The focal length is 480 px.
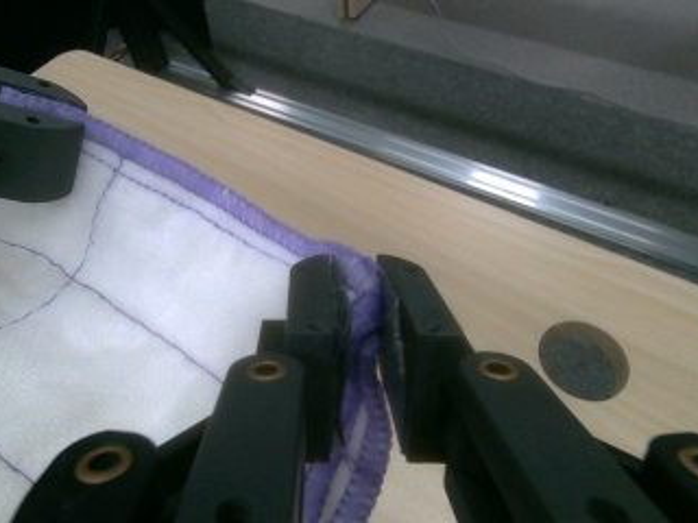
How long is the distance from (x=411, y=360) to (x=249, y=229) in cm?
5.1

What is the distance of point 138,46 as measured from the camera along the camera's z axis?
134.1 cm

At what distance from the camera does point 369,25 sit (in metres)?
1.54

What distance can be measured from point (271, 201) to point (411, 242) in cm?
10.9

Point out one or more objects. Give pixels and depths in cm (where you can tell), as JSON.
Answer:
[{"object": "grey disc", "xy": [583, 360], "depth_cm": 29.6}, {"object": "cloth", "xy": [86, 317]}]

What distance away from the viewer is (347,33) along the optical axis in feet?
4.98

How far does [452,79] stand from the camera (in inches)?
54.39

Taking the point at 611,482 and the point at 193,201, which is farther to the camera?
the point at 193,201

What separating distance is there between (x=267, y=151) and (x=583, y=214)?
939 millimetres

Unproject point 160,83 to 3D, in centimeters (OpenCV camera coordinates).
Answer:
(-18.1, -17.0, 43.8)

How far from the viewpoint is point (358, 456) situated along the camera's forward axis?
0.09 m

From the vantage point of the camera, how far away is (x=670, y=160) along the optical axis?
3.961 feet

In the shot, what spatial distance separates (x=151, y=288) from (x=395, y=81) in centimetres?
138.9

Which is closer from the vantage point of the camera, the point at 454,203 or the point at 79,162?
the point at 79,162

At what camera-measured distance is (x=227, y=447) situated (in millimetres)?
50

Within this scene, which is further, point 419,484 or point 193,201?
point 419,484

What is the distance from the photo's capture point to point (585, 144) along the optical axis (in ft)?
4.07

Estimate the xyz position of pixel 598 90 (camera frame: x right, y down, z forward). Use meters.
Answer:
(0.675, -0.466, 1.343)
